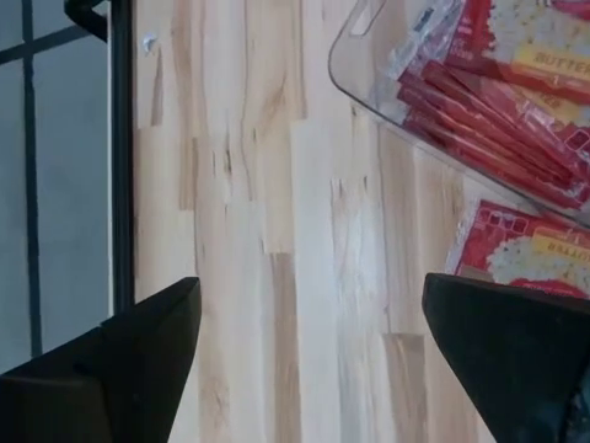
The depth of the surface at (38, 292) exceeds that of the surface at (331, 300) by 123.0 cm.
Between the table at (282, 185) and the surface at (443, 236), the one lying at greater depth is the table at (282, 185).
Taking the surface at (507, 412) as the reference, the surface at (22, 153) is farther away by 164.7 cm.
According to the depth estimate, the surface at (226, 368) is 45.3 cm from the camera.
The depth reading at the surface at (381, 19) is 43.1 cm.
